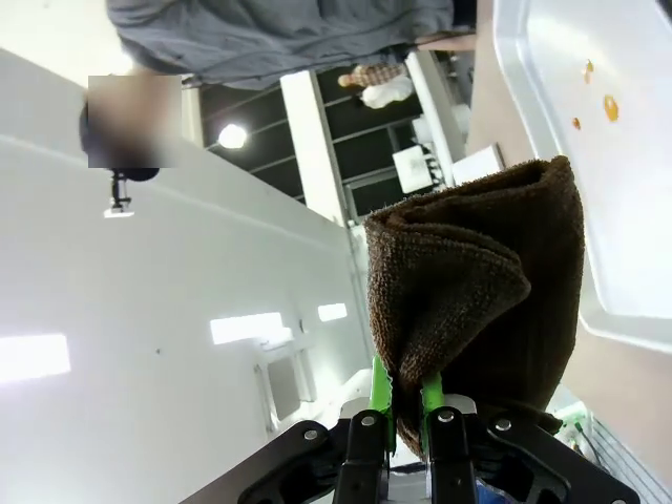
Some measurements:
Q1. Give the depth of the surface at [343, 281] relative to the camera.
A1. 560.7 cm.

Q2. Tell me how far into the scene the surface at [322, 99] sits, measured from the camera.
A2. Its depth is about 647.9 cm.

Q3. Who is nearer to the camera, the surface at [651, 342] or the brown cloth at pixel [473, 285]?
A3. That would be the brown cloth at pixel [473, 285].

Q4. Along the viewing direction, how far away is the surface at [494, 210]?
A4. Somewhere near 11.2 cm.

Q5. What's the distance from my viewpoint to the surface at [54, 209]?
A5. Roughly 157.3 cm.

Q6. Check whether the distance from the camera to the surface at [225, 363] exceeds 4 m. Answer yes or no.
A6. No.

